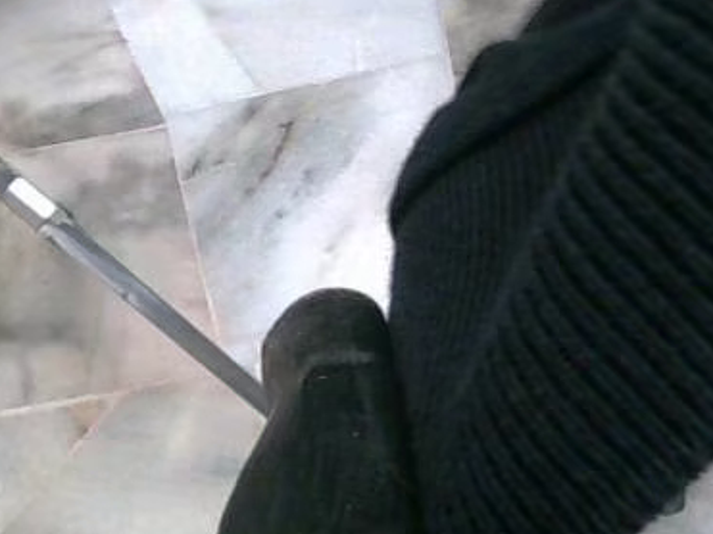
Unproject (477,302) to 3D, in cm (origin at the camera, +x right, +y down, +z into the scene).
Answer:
(1.0, 0.3, 6.8)

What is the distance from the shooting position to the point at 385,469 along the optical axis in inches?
2.45

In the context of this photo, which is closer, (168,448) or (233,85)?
(168,448)

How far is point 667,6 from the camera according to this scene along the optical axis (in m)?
0.063

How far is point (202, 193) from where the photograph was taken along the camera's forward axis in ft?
2.939

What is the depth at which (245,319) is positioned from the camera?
82.1cm

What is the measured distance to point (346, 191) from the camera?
2.835 ft

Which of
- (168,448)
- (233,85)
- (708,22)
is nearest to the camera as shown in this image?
(708,22)

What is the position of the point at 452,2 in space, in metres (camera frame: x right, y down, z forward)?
(0.117, -0.322, 0.951)

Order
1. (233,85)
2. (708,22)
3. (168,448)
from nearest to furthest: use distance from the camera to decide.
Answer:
1. (708,22)
2. (168,448)
3. (233,85)

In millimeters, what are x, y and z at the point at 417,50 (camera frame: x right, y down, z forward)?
(73, -257, 929)

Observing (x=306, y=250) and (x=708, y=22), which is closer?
(x=708, y=22)

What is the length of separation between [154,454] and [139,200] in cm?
30.1

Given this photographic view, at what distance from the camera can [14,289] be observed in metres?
0.880

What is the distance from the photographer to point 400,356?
7.5 centimetres

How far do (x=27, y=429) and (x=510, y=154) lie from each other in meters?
0.839

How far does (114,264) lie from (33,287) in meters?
0.341

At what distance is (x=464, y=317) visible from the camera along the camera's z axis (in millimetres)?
69

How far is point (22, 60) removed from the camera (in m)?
1.040

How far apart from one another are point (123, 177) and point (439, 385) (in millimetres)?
912

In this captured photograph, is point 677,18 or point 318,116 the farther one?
point 318,116

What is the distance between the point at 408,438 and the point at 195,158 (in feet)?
2.906

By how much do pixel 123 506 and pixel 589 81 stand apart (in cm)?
77.6
